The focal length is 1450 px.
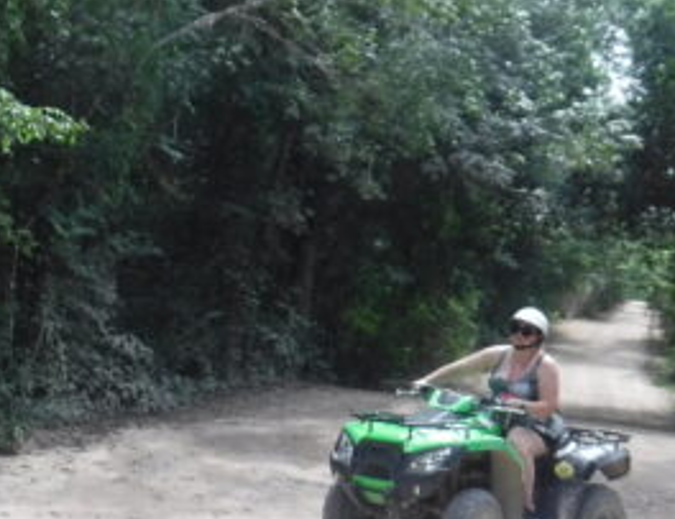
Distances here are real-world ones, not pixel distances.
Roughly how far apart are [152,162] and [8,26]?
7.10m

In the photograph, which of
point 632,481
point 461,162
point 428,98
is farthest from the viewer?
point 461,162

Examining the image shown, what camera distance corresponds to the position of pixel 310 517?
1080 cm

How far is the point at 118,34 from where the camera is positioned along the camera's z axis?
1479 centimetres

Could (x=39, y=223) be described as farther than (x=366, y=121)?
No

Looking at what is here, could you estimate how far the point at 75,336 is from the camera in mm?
16789

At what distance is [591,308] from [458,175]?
41.8m

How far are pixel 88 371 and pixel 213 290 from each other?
493 cm

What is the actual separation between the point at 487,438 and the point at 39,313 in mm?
8559

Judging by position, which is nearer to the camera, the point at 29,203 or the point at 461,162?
the point at 29,203

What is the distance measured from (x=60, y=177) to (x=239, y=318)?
667 centimetres

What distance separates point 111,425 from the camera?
16.1m

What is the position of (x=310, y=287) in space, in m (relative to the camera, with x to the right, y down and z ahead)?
(-0.43, 0.46, 24.21)

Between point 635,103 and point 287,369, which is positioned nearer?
point 287,369

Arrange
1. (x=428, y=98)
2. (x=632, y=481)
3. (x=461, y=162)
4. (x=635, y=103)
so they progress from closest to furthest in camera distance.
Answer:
1. (x=632, y=481)
2. (x=428, y=98)
3. (x=461, y=162)
4. (x=635, y=103)

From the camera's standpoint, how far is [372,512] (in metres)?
8.63

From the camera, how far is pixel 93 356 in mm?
16913

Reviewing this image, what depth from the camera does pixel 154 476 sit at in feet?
41.4

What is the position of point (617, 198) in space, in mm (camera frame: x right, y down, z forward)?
(5261, -1156, 27030)

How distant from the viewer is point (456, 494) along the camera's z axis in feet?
27.8

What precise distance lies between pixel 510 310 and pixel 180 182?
1226 cm

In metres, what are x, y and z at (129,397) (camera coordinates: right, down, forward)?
(-2.41, 1.61, 17.37)

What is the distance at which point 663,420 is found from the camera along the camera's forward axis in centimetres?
2547
